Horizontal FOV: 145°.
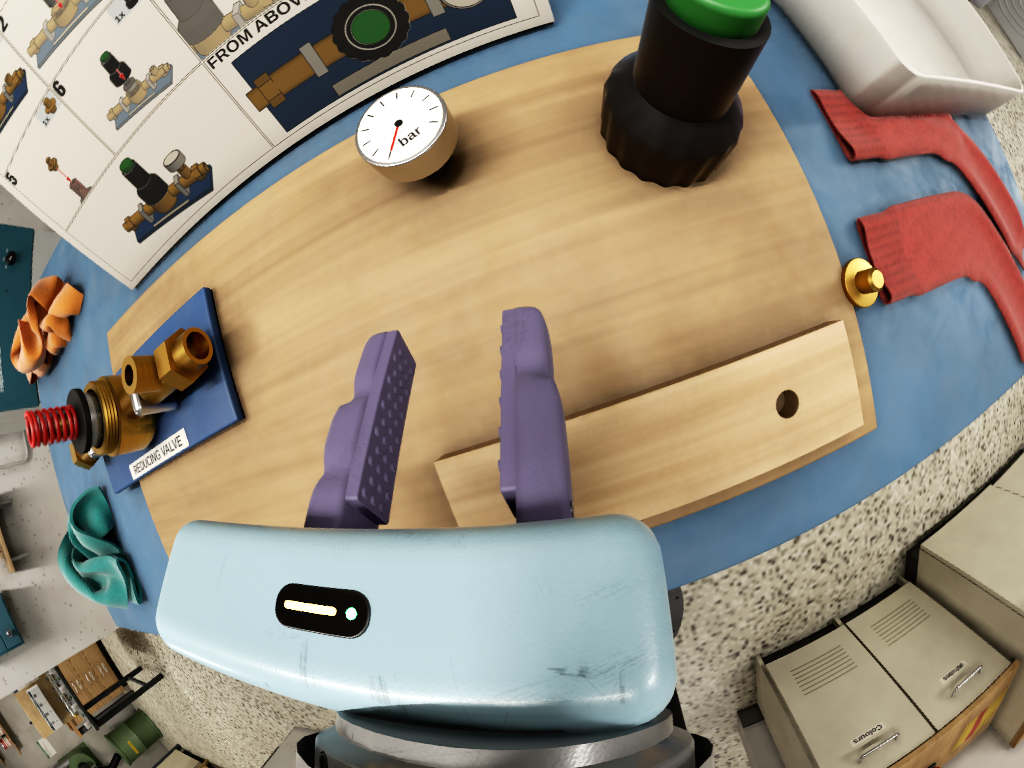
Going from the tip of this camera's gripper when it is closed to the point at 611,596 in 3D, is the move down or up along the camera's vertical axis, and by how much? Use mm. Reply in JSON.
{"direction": "down", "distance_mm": 43}

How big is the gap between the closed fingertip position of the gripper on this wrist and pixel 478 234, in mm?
106

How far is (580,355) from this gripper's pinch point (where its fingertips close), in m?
0.089

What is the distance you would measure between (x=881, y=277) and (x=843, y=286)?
0.083ft

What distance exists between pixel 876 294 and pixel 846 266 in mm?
28

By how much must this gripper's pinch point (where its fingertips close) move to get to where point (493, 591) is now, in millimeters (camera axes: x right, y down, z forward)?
(-1, 44, -67)

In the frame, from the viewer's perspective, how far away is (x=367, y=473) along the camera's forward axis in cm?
8.8

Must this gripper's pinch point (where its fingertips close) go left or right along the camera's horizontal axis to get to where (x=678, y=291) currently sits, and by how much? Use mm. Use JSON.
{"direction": "right", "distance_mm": 86}

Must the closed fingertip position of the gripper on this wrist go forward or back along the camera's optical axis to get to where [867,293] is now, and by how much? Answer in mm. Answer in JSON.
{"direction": "forward", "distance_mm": 47}

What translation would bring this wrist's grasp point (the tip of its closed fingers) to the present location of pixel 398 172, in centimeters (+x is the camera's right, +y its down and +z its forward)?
(-5.2, -8.4, 5.0)

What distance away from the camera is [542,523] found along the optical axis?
59 millimetres

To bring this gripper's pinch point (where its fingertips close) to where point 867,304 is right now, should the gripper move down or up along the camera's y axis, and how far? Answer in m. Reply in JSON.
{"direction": "up", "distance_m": 0.031}

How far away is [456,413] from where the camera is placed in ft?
0.691

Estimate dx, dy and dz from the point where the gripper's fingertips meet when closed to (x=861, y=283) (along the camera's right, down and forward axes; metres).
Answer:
(0.199, -0.041, 0.045)

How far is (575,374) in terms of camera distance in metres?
0.201

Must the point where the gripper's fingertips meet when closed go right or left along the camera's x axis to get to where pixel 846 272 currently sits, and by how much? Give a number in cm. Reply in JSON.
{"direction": "right", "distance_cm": 19.3}

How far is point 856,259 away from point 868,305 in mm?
28

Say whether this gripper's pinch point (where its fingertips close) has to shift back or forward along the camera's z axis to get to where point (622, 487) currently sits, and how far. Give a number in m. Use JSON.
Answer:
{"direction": "forward", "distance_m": 0.068}

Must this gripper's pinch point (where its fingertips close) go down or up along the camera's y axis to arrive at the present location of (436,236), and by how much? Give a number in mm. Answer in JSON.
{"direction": "up", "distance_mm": 64}

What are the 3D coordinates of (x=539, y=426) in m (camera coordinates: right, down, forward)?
(0.006, 0.009, 0.083)
